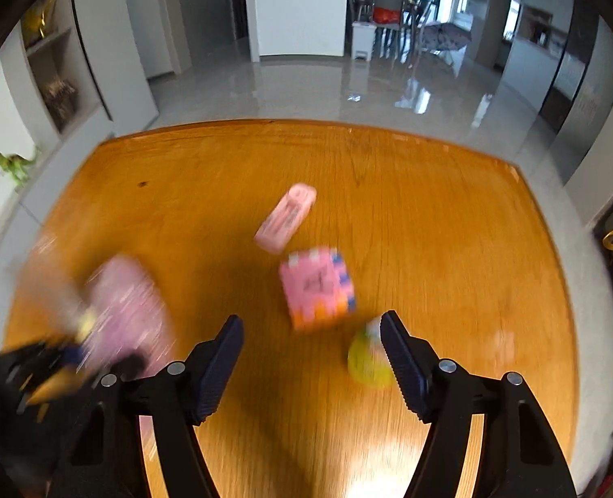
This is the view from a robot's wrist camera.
[request] What's the camera depth reading for the spot at pixel [201, 205] (cm)?
[reply] 22.3
[request] What's the camera depth reading for the spot at pixel [446, 338] (cm)?
[reply] 15.1
[request] What's the camera depth reading for the spot at pixel [279, 45] (cm)?
[reply] 163.1
[request] What's the camera depth reading for the spot at pixel [424, 122] (cm)?
[reply] 118.3
[request] What's the camera depth reading for the spot at pixel [183, 175] (cm)?
[reply] 24.7
[request] What's the camera depth reading for the spot at pixel [129, 374] (cm)?
[reply] 13.8
[request] i need the depth for the spot at pixel [434, 121]
(Unit: cm)
[reply] 121.1
